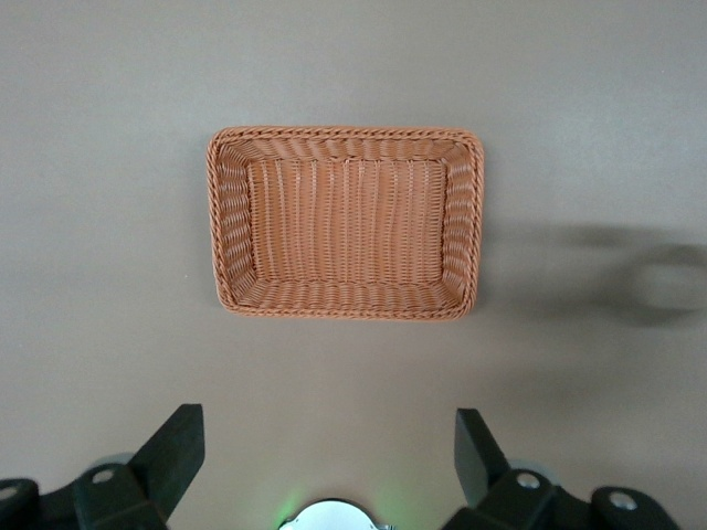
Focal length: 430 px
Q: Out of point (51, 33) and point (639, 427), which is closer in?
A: Point (51, 33).
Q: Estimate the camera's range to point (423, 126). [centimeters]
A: Roughly 57.2 cm.
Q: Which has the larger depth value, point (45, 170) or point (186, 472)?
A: Point (45, 170).
